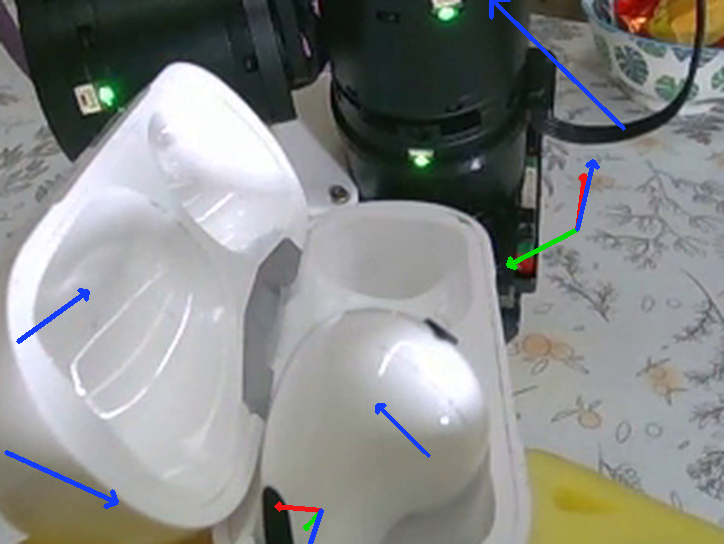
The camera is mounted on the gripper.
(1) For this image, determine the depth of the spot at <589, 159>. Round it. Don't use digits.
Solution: Twenty inches
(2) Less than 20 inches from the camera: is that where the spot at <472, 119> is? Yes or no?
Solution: Yes
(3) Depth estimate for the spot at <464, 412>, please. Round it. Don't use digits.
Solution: Three inches
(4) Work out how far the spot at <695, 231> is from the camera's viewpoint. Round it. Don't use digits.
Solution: Eighteen inches
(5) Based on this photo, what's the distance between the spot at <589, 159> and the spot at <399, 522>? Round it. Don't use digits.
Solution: Nineteen inches
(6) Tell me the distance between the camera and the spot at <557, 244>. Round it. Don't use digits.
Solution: Eighteen inches
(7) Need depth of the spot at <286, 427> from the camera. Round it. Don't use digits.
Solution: Three inches
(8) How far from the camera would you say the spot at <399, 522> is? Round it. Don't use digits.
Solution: Three inches
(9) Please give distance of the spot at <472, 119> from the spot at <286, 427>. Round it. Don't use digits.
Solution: Eight inches
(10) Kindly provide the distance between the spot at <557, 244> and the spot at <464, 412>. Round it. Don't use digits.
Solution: Fifteen inches
